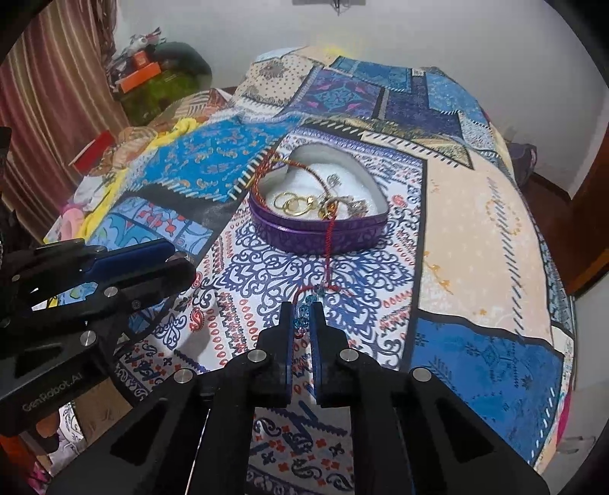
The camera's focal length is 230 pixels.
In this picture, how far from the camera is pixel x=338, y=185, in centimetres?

17.9 cm.

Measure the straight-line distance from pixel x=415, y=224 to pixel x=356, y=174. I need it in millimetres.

67 mm.

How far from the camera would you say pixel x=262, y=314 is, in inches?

5.6 in.

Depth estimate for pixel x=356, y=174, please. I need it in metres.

0.183 m.

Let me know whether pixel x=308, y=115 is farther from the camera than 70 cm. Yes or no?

No.

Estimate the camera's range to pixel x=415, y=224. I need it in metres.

0.185 m.

